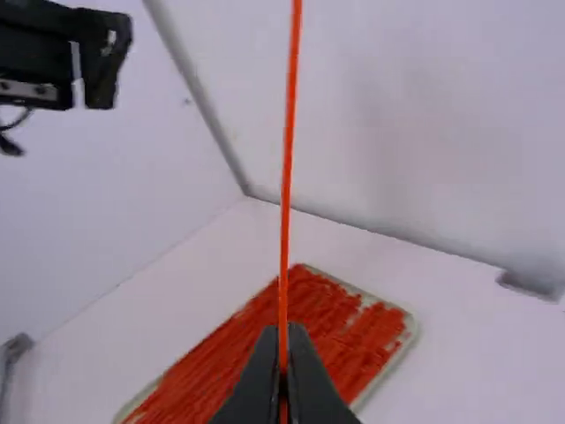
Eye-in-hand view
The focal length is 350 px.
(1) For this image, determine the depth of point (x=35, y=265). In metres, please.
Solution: 0.752
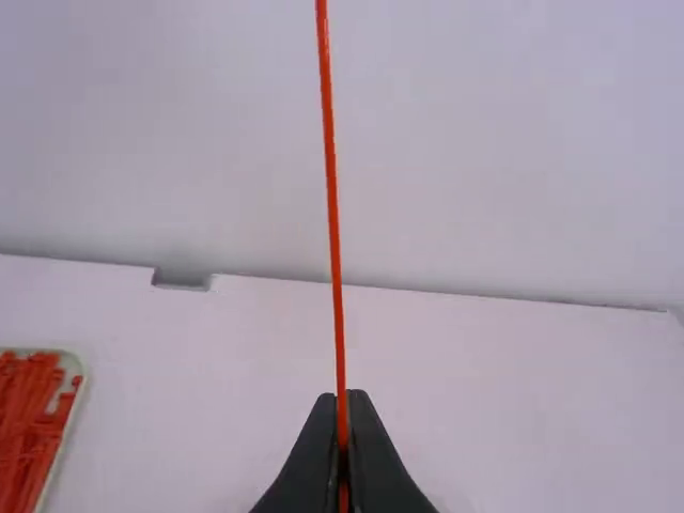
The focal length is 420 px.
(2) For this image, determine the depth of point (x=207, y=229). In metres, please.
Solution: 0.493
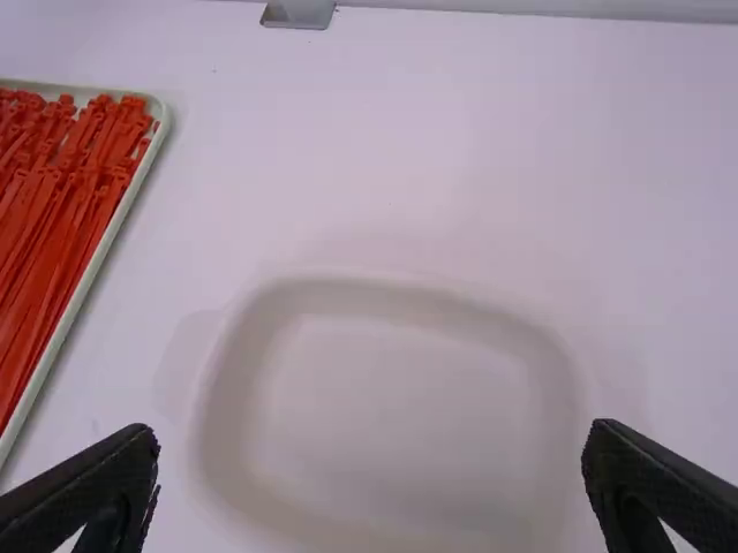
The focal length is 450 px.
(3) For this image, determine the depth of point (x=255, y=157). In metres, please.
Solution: 0.336
